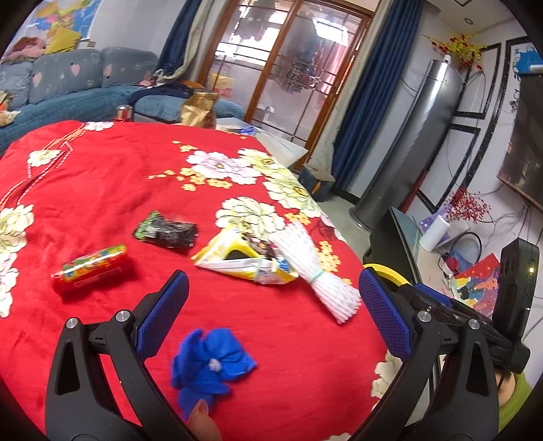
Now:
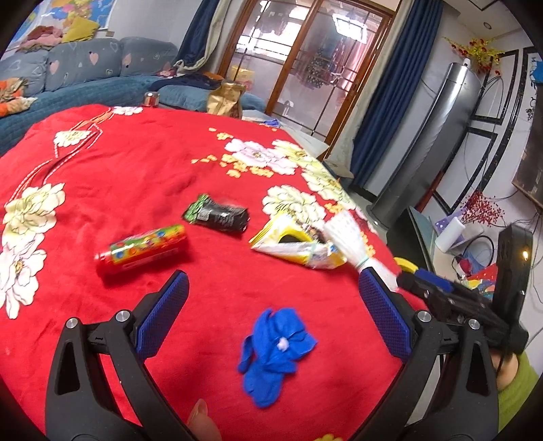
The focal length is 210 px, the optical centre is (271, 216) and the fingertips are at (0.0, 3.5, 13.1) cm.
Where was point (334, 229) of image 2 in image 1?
[283, 242]
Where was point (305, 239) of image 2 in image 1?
[251, 255]
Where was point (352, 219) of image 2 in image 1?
[304, 231]
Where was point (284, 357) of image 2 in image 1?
[213, 377]
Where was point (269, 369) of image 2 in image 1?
[195, 390]
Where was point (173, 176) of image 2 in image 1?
[128, 193]
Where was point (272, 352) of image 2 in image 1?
[200, 373]
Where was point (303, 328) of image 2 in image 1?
[240, 348]
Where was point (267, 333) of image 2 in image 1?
[195, 354]
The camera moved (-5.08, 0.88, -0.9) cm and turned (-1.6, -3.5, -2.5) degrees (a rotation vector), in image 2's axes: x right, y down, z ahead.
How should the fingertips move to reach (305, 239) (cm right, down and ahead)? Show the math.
In image 1: (251, 255)
Lens distortion: small
Without the rotation = (251, 255) rotated by (1.6, 3.5, 2.5) degrees = (262, 248)
Parallax in x = 262 - 305 = -43 px
Pixels from centre = 262 - 271 = -9 px
Depth = (focal length * move right - pixels from centre * move ahead) / parallax = (210 * (-5.08) - (-9) * (-0.9)) / (-43) = (-1066.8 - 8.1) / (-43) = -1074.9 / (-43) = 25.0 cm
Right of the camera ~ 4.2 cm
Down from the camera ~ 2.9 cm
Offset = (right, down, depth) - fingertips = (4.2, 2.9, 25.0) - (0.0, 3.5, 13.1) = (4.2, -0.6, 11.9) cm
Between the fingers? no
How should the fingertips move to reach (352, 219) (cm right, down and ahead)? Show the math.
In image 1: (304, 231)
Lens distortion: too large to triangulate
Depth ~ 25.8 cm
Right of the camera ~ 10.5 cm
Down from the camera ~ 0.5 cm
Offset = (right, down, depth) - fingertips = (10.5, 0.5, 25.8) - (0.0, 3.5, 13.1) = (10.5, -3.0, 12.7) cm
Between the fingers? no
